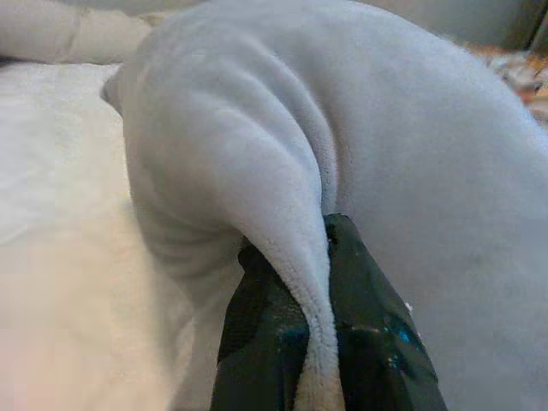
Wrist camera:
> Tell me which of the surface at (379, 193) and the surface at (297, 176) sits nearer to the lens.
Pretty sure it's the surface at (297, 176).
> Tell me which of the surface at (27, 384) and the surface at (515, 174) sits nearer to the lens.
Pretty sure it's the surface at (515, 174).
> Tell me which of the surface at (290, 125) and the surface at (322, 32) sits nearer to the lens.
Pretty sure it's the surface at (290, 125).
> Depth reading at the surface at (232, 142)?
Depth: 8.0 cm.
> Work out how far the surface at (297, 176) is from the surface at (290, 125).
I get 2.3 cm.
> Q: distance between the surface at (232, 142) and the surface at (379, 193)?
Approximately 4.8 cm.
